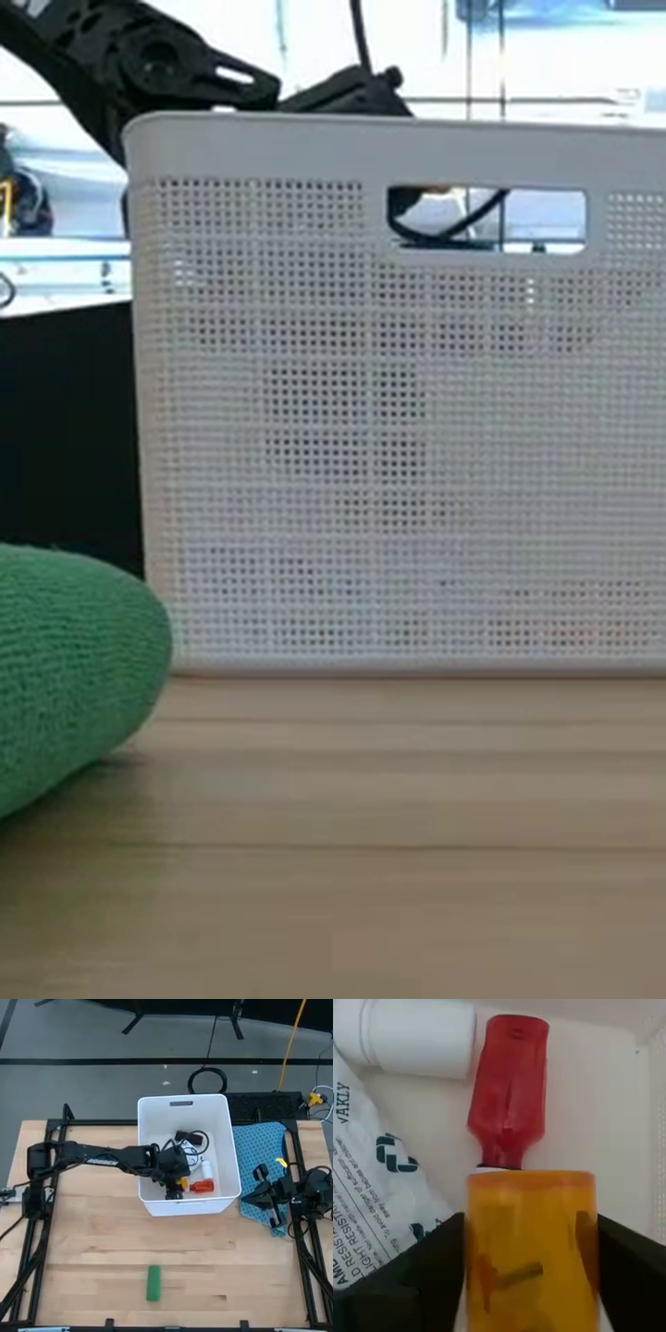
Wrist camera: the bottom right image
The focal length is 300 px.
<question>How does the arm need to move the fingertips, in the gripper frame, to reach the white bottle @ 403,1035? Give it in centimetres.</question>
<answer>5.6 centimetres to the left, 6.7 centimetres up and 6.8 centimetres forward</answer>
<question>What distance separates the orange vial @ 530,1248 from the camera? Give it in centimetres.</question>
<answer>8.1 centimetres</answer>
